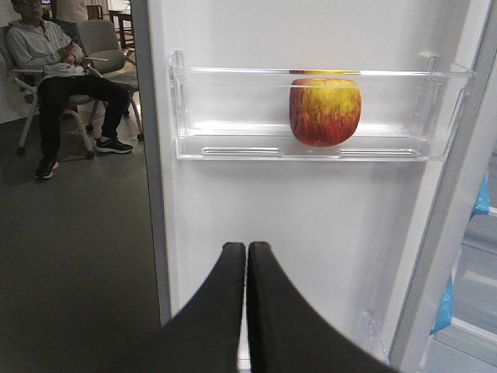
Do you know how wide the apple near column 324, row 105 is? Reply in plain English. -> Somewhere near 6.5 centimeters.
Checking: how far is the apple near column 324, row 105 from the fridge near column 363, row 217? Reply in plain English. -> Roughly 19.8 centimeters.
Now determine: the apple near column 324, row 105 or the fridge near column 363, row 217, which is farther from the camera? Reply in plain English. -> I'd go with the fridge.
